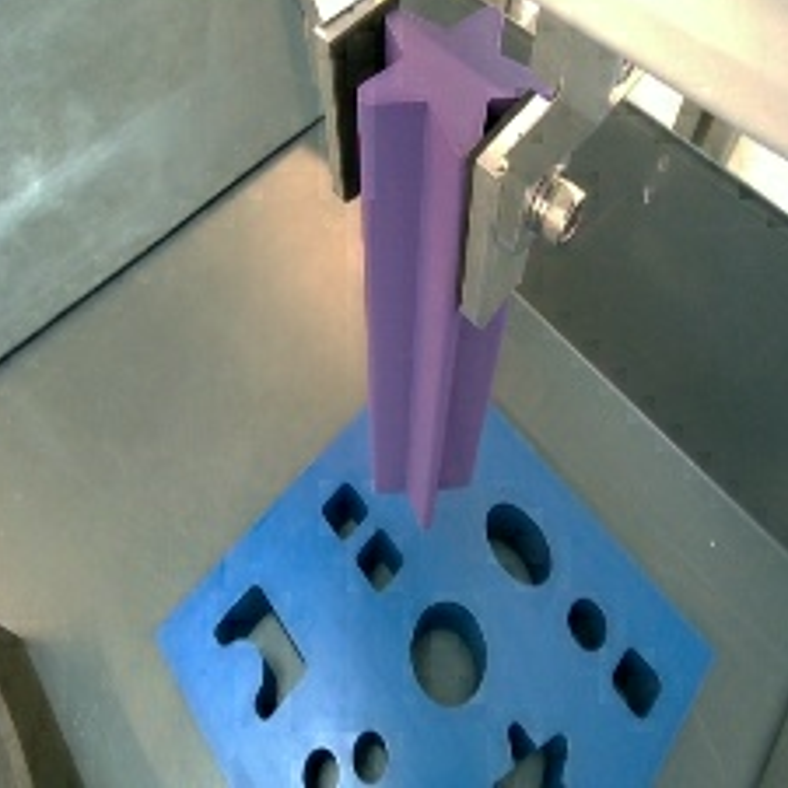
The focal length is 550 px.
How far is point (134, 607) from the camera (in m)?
0.356
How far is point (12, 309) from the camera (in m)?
0.439
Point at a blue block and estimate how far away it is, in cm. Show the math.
Pixel: (572, 656)
Edges: (187, 598), (667, 598)
Size in the image = 667 - 187 = 480 px
Physical size ≈ 27.8 cm
Distance from the camera = focal length × physical size / size in the image = 550 × 27.8 / 480 = 31.9 cm
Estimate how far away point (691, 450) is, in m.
0.404
